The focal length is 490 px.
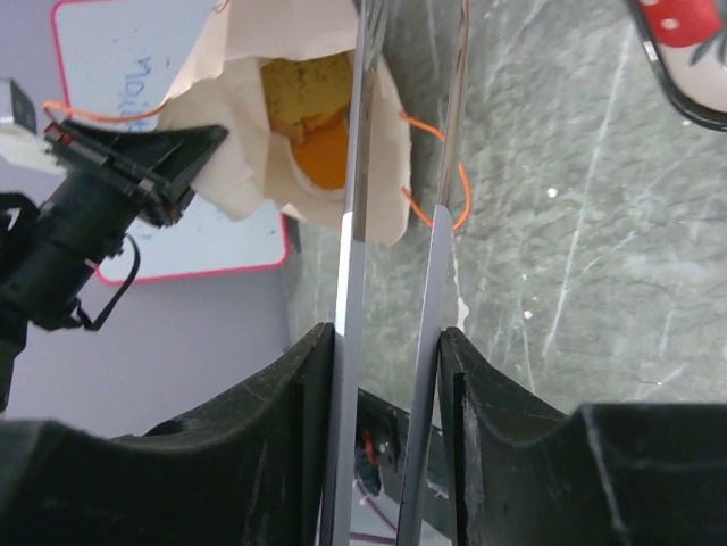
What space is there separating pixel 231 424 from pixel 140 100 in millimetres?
800

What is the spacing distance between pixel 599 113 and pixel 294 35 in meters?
0.245

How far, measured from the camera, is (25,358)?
75.6 centimetres

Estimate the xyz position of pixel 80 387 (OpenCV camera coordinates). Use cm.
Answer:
(-42.9, 17.4, 78.8)

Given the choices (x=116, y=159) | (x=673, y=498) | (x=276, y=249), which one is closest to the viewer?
(x=673, y=498)

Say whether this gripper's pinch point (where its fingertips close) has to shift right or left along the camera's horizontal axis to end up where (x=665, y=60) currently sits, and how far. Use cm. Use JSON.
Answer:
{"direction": "right", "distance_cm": 14.4}

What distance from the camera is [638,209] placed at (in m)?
0.274

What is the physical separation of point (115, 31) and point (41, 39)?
0.337ft

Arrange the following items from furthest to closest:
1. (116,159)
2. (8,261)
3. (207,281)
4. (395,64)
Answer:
1. (207,281)
2. (395,64)
3. (116,159)
4. (8,261)

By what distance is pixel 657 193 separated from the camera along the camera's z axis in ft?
0.862

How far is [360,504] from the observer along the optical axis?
27.59 inches

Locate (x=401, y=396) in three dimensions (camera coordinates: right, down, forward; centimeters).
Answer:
(4.5, 14.2, 56.7)

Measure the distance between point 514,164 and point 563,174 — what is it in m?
0.047

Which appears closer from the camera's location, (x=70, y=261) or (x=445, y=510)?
(x=70, y=261)

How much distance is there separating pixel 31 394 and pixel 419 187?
66.2 centimetres

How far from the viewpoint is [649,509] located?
0.028 metres

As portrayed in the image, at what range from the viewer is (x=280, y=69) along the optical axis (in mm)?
475

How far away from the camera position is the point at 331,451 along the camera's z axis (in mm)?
123

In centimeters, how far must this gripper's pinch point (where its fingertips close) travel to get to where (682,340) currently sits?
20.7

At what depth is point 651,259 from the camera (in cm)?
27.2

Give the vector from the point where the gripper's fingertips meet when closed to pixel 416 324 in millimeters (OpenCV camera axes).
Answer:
(48, 36, 364)

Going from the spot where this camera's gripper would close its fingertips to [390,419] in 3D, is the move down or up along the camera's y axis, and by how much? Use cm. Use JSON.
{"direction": "down", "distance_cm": 15.5}

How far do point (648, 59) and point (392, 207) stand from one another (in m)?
0.261

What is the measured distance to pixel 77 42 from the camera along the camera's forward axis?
2.461ft

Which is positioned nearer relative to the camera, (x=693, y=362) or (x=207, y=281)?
(x=693, y=362)

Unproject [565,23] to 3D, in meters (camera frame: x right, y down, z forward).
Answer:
(0.128, -0.158, 0.300)

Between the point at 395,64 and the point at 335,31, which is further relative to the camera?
the point at 395,64
